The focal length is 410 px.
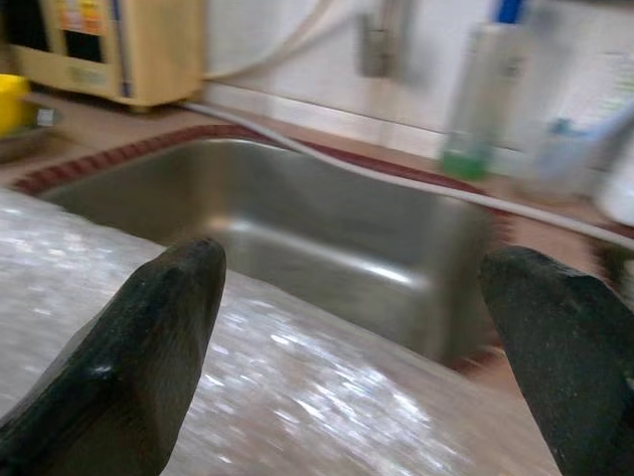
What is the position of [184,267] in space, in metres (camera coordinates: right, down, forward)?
(-0.026, 0.006, 0.079)

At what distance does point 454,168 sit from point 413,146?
0.085 meters

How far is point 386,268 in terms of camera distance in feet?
1.775

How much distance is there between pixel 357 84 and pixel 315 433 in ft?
1.632

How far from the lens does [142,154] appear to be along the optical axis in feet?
1.491

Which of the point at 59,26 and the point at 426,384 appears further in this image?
the point at 59,26

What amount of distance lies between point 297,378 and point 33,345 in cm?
10.7

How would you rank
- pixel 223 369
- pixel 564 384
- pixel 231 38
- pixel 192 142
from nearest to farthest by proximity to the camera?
pixel 564 384
pixel 223 369
pixel 192 142
pixel 231 38

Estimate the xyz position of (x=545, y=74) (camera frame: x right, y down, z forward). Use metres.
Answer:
(0.260, -0.185, 0.454)

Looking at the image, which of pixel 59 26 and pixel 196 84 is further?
pixel 196 84

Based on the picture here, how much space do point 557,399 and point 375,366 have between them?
9.4 cm

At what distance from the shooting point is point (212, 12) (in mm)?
585

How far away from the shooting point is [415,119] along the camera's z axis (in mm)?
539

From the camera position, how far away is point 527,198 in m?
0.457

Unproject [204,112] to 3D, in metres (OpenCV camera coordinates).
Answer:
(-0.163, -0.182, 0.579)

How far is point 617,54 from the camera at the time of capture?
423 mm

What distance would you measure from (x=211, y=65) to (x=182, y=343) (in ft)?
2.077

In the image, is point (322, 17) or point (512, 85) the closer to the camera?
point (512, 85)

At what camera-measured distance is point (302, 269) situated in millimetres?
547

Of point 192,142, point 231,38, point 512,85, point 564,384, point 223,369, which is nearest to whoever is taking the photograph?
point 564,384

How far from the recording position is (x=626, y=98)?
38.7 centimetres

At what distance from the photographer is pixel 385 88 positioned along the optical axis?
537mm

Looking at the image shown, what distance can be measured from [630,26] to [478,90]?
156 millimetres
